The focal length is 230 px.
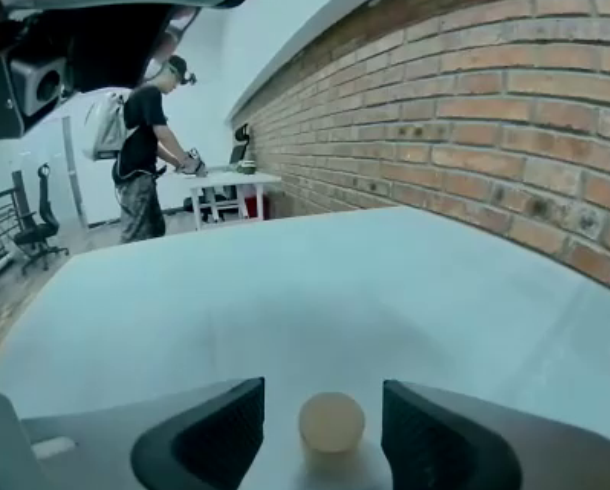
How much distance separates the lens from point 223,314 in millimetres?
206

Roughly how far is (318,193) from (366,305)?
0.997 meters

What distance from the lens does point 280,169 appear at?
1.666 meters

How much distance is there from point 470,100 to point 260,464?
677 millimetres

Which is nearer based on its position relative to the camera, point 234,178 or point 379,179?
point 379,179

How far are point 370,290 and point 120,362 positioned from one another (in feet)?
0.804

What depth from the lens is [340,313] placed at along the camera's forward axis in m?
0.208

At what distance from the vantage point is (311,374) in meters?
0.145

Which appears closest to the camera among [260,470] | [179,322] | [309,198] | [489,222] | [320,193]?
[260,470]

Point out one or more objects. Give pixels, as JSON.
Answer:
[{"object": "small pale toy block", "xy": [330, 424]}]

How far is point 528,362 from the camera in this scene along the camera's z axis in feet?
0.429

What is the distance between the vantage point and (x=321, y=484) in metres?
0.080

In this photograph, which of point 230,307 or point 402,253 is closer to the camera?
point 230,307

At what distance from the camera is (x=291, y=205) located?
5.095 feet

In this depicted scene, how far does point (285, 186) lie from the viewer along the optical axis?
5.283 ft

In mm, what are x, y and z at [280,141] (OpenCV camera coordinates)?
(-176, -723, 1585)

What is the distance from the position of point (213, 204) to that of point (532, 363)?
56.31 inches

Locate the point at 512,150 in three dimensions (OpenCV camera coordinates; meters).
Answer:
(0.408, -0.202, 0.353)
